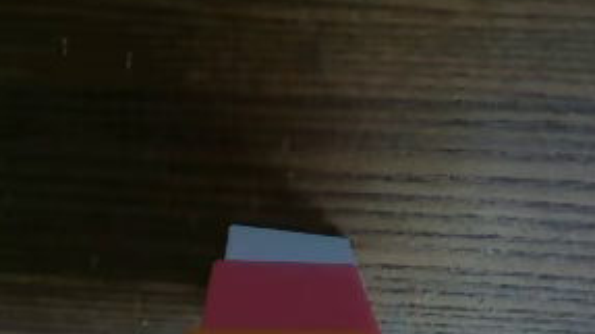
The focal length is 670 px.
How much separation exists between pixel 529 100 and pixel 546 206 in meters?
0.02

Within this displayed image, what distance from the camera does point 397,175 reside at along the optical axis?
0.14 m

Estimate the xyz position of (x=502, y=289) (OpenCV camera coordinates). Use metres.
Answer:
(0.046, 0.027, 0.151)

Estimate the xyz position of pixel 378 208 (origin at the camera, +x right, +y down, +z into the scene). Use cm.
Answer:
(1.7, 0.9, 14.5)

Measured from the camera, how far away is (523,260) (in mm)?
150

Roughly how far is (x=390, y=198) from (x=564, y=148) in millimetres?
38

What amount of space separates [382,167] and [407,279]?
0.086 ft

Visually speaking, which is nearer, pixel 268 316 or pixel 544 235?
pixel 268 316

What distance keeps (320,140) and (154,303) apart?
0.169 ft

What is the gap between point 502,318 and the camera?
0.15 metres

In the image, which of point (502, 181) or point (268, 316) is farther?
point (502, 181)

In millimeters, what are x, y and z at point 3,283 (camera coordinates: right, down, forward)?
(-65, 26, 144)

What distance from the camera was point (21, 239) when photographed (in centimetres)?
14.2

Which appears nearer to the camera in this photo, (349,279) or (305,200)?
(349,279)

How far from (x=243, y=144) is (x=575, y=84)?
0.07 metres

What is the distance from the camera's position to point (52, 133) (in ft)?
0.45

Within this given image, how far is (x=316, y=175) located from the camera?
14.3 centimetres

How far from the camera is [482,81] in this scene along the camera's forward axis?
0.463ft

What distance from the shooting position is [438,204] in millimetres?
146

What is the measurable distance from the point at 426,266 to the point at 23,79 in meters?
0.09

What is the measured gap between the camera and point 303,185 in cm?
14.3
